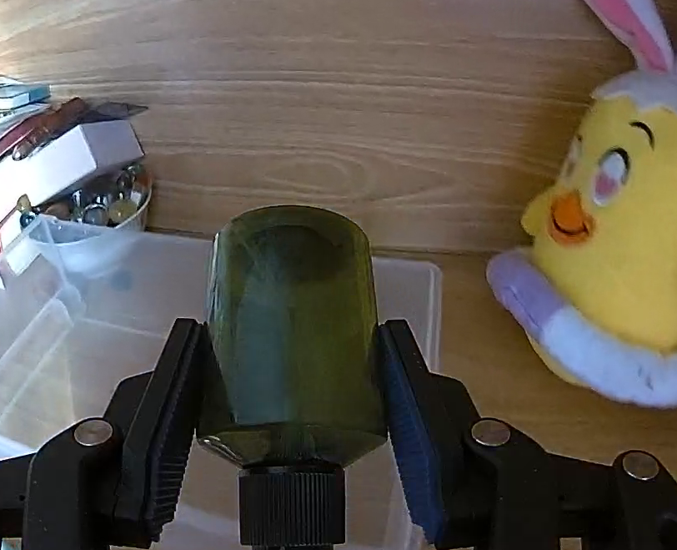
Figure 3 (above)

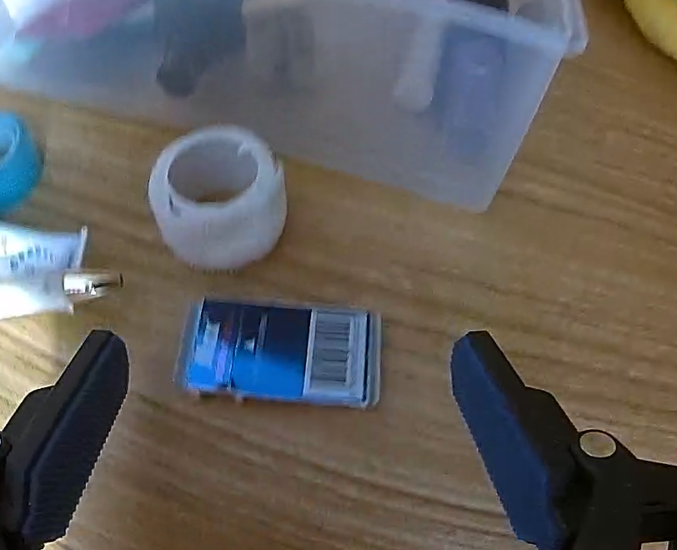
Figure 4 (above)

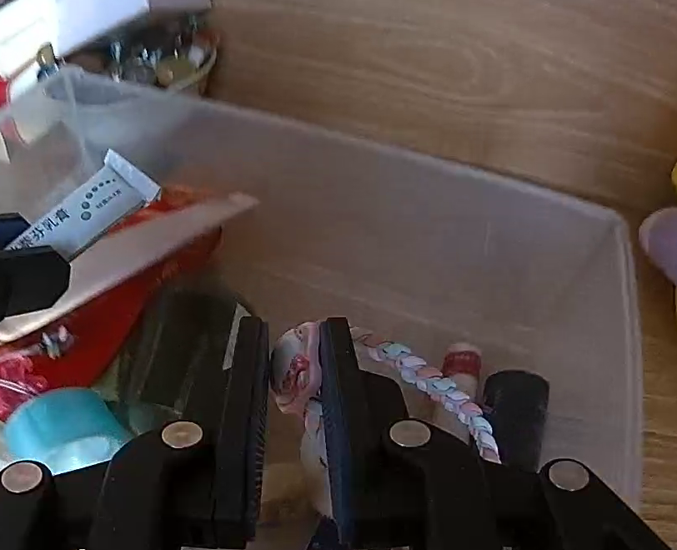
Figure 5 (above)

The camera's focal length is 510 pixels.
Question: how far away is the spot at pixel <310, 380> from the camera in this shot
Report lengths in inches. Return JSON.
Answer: {"result_in": 5.0}

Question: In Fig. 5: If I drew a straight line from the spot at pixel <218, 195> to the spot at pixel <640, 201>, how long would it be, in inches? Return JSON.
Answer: {"result_in": 10.1}

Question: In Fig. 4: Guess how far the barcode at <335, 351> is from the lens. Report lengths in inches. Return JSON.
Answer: {"result_in": 5.3}

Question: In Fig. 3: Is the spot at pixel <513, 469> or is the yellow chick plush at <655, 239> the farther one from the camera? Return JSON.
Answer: {"result": "yellow chick plush at <655, 239>"}

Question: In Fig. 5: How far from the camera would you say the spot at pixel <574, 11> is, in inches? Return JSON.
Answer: {"result_in": 8.8}

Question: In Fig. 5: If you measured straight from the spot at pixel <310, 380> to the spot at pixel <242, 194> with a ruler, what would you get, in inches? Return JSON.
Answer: {"result_in": 4.7}

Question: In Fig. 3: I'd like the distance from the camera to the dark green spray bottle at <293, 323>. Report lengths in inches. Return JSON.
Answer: {"result_in": 4.1}

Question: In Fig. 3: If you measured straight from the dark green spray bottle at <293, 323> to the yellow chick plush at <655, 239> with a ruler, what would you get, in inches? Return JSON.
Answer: {"result_in": 7.4}

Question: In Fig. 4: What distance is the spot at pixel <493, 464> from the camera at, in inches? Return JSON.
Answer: {"result_in": 3.5}

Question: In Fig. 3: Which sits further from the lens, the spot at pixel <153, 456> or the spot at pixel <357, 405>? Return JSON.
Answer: {"result": "spot at pixel <357, 405>"}

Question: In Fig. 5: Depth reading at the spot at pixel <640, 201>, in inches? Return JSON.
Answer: {"result_in": 11.4}

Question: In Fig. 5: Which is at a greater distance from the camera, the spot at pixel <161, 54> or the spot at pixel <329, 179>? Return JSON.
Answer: {"result": "spot at pixel <161, 54>"}

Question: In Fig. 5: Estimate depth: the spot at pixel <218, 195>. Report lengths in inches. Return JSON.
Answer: {"result_in": 9.0}

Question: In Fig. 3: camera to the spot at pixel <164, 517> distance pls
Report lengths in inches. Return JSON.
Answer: {"result_in": 2.9}

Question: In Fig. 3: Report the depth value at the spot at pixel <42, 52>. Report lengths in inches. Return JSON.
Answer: {"result_in": 13.5}

